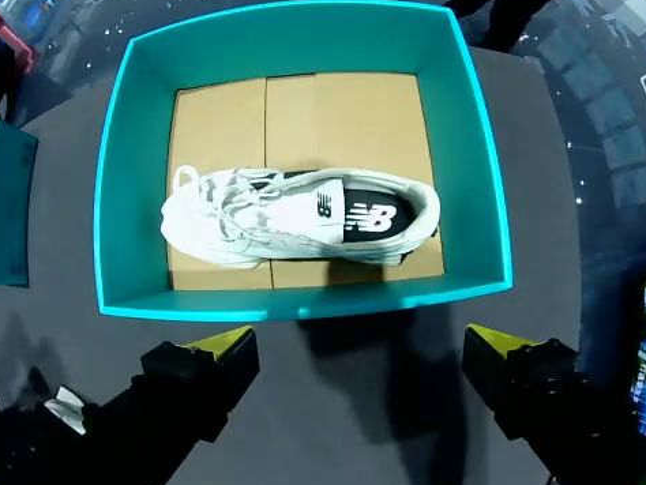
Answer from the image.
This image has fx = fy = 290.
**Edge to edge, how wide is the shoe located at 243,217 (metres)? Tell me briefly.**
The shoe located at 243,217 has a width of 0.074 metres.

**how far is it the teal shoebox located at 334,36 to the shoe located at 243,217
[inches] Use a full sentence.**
The distance of the teal shoebox located at 334,36 from the shoe located at 243,217 is about 9.0 inches.

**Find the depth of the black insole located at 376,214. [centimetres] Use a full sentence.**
The distance between the lens and the black insole located at 376,214 is 29.6 centimetres.

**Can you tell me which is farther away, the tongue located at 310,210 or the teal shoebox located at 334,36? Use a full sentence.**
Comparing the teal shoebox located at 334,36 and the tongue located at 310,210, the more distant object is the teal shoebox.

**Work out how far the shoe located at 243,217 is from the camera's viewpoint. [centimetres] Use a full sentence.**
The shoe located at 243,217 appears at a camera distance of 24.1 centimetres.

